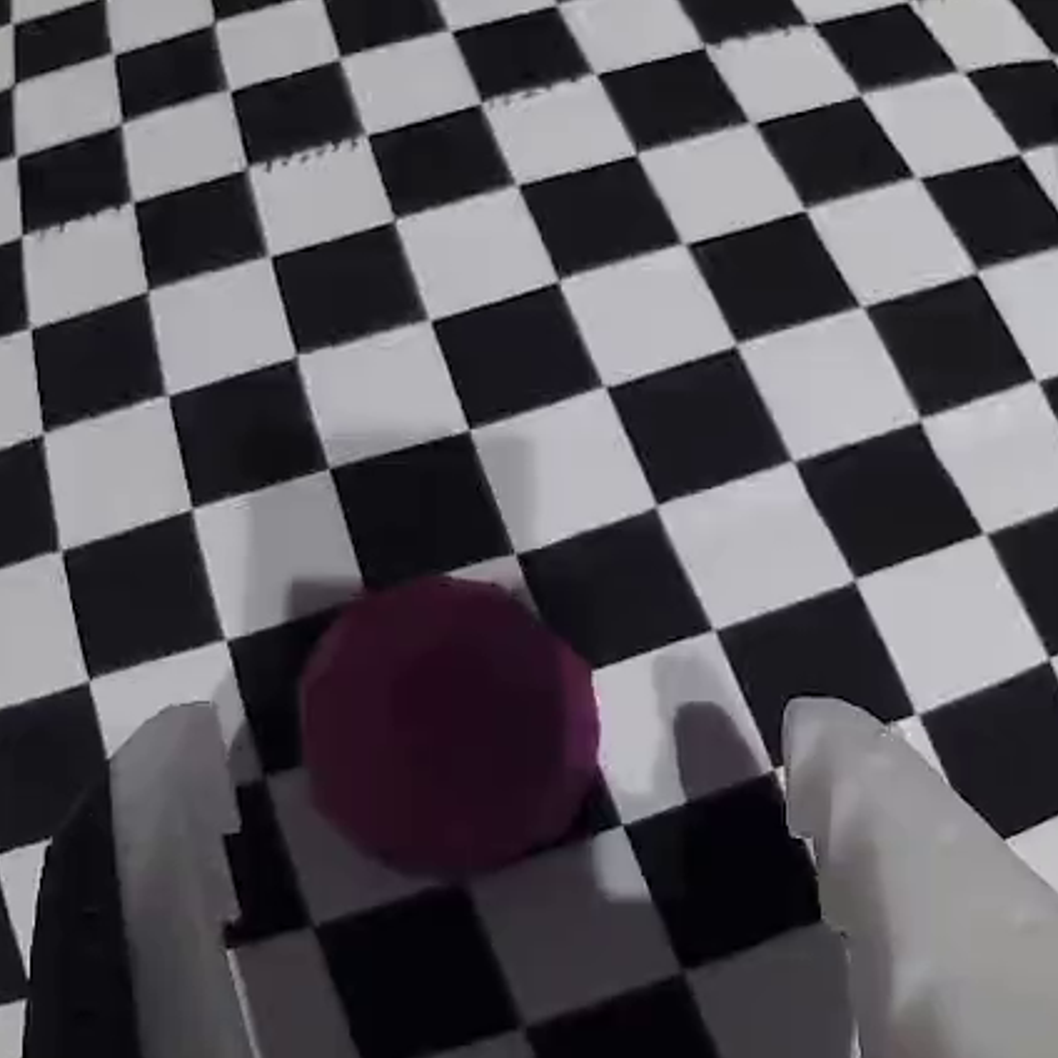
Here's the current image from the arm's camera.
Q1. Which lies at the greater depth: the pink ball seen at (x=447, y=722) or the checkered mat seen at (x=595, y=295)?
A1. The farther one is the checkered mat.

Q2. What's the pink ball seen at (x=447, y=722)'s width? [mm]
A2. I'd say 33 mm.

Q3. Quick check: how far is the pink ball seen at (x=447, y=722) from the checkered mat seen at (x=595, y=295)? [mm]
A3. Estimated: 82 mm.

